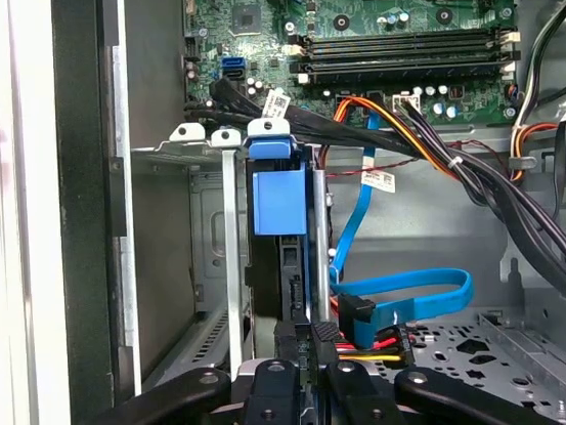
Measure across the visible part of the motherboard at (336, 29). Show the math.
Physical size: about 24.1 cm
Edge pixels: (185, 29), (516, 29)
Apparent size = 516 - 185 = 331 px
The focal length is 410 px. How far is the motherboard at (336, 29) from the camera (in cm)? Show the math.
Distance = focal length * physical size / apparent size = 410 * 24.1 / 331 = 29.9 cm
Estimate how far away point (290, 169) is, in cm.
17.1
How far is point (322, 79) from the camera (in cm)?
29.0
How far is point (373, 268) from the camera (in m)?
0.322
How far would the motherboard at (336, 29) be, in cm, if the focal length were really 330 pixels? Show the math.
Distance = focal length * physical size / apparent size = 330 * 24.1 / 331 = 24.0 cm
